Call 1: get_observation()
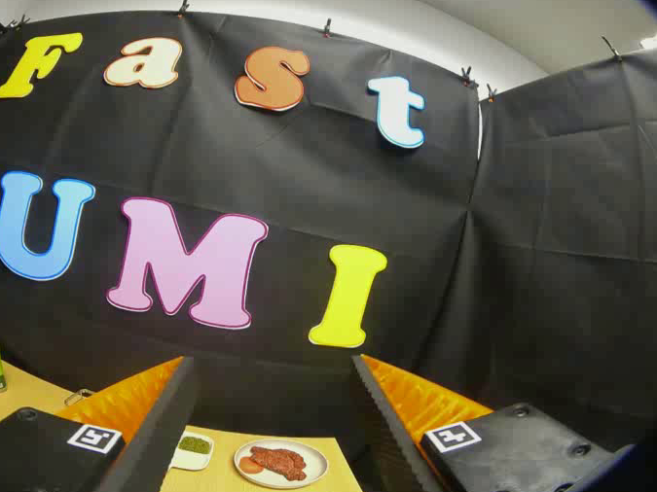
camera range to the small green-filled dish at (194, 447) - 497mm
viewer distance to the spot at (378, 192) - 834mm
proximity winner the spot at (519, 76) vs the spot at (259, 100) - the spot at (259, 100)
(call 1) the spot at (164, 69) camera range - 666mm
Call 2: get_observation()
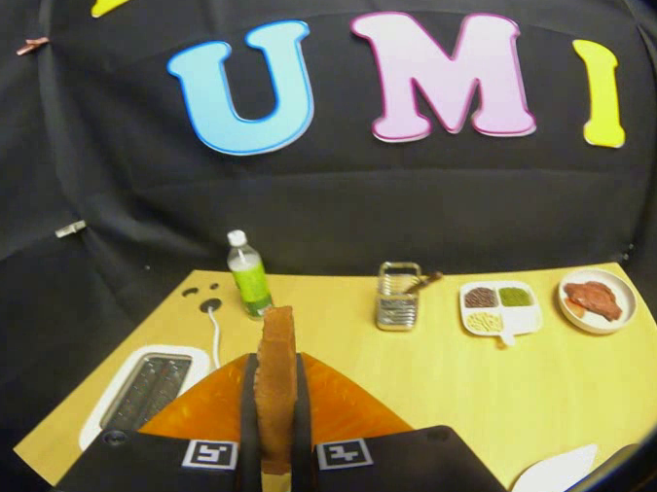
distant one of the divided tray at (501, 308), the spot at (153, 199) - the spot at (153, 199)
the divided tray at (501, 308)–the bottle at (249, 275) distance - 472mm
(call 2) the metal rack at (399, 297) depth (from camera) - 535mm
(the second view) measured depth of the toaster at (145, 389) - 286mm
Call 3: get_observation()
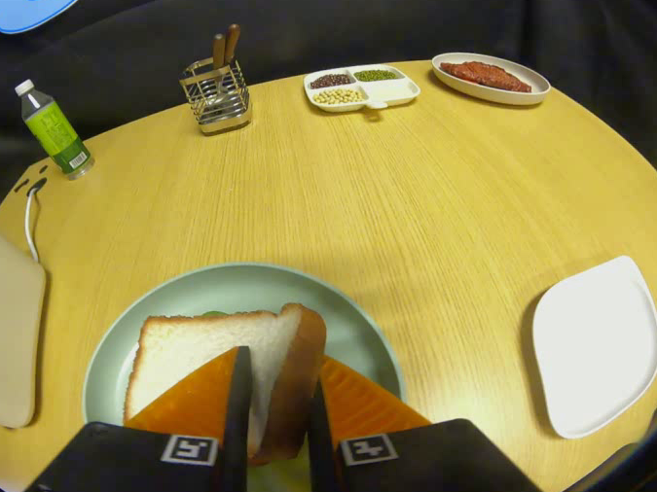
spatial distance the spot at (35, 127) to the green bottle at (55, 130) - 39mm
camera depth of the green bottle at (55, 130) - 321mm
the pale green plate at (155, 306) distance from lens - 186mm
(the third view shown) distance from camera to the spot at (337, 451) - 71mm
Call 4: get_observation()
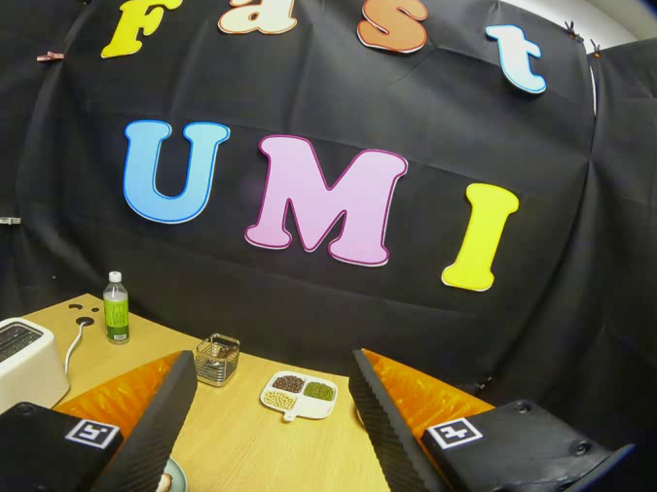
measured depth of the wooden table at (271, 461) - 400mm
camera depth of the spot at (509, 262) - 757mm
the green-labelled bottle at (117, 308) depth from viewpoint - 607mm
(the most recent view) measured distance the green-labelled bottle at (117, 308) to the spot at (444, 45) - 1137mm
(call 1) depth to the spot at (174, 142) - 674mm
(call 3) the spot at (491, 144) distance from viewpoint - 299mm
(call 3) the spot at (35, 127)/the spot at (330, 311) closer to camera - the spot at (330, 311)
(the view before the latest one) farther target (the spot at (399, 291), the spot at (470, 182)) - the spot at (470, 182)
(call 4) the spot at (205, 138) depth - 717mm
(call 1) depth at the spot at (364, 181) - 826mm
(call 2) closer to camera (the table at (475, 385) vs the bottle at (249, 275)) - the table
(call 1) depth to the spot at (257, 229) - 727mm
